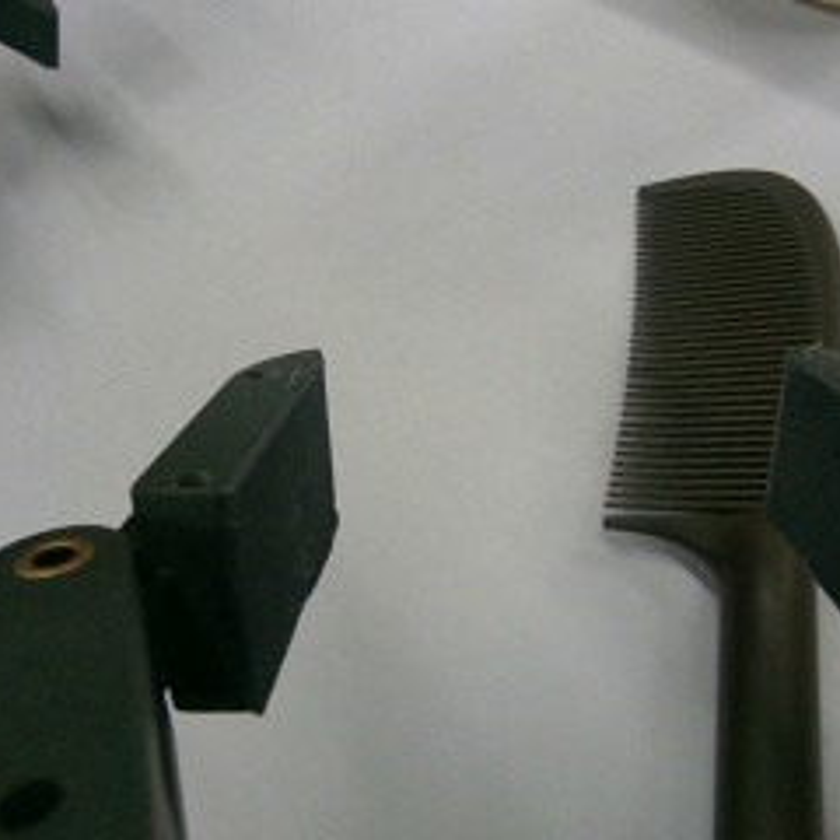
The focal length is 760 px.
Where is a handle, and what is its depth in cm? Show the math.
Position in the image: (764, 666)
Edge pixels: (719, 680), (817, 680)
Apparent span = 817 - 719 = 98 px
Actual span ≈ 1.8 cm
Depth = focal length × actual span / apparent span = 760 × 1.8 / 98 = 14.0 cm
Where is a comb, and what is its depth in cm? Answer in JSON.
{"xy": [740, 278], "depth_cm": 19.1}
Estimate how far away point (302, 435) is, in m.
0.091
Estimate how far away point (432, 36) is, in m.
0.279
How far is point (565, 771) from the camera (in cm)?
15.5
